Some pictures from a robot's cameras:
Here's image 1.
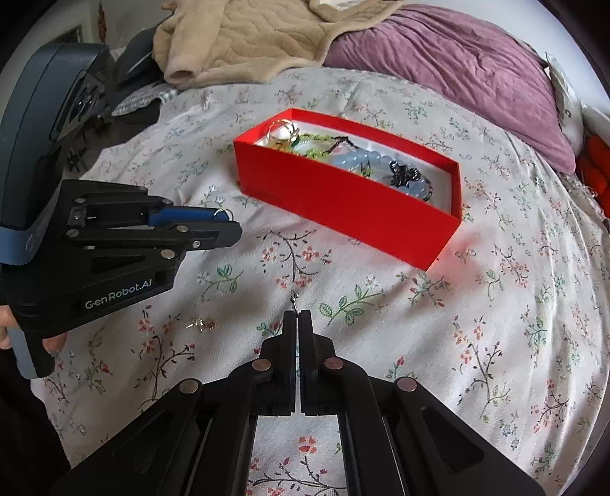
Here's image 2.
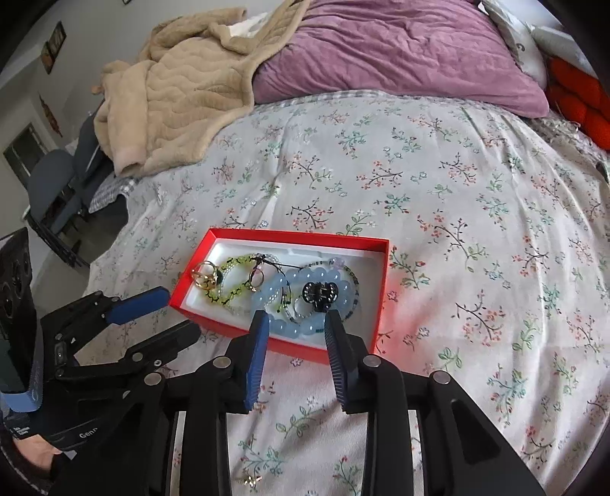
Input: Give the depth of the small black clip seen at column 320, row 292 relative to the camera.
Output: approximately 16.9 centimeters
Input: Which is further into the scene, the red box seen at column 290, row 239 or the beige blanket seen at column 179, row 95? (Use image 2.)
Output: the beige blanket
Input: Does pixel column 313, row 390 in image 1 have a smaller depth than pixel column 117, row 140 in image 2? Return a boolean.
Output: true
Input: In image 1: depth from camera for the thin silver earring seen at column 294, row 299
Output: approximately 15.3 centimeters
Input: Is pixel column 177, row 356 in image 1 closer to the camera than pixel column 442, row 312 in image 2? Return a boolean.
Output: true
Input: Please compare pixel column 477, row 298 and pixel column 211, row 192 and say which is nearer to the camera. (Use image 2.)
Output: pixel column 477, row 298
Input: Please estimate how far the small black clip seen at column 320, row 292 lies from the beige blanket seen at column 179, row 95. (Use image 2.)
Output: approximately 77.1 centimeters
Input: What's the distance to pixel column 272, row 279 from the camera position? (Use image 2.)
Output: approximately 19.2 centimeters
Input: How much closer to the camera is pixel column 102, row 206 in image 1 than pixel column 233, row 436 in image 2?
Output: 6.1 centimeters
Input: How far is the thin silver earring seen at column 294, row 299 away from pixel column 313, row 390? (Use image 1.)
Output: approximately 8.6 centimeters
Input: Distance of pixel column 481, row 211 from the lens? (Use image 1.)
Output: approximately 19.7 centimeters
